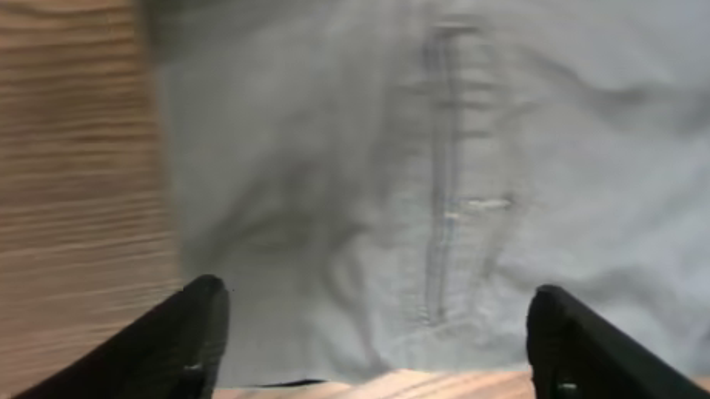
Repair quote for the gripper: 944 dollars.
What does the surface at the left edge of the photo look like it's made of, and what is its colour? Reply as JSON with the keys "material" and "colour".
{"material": "wood", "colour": "brown"}
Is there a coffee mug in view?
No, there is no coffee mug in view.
Tell me the sideways distance I'd have to cover to line up with the welt pocket near (444, 170). (Unit: millimetres) Number only. Count right as positive.
27
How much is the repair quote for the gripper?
The repair quote for the gripper is 944 dollars.
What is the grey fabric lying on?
The grey fabric is lying on a wooden surface.
How far must you still advance to be level with the welt pocket near (444, 170) in millimetres? Number only.
110
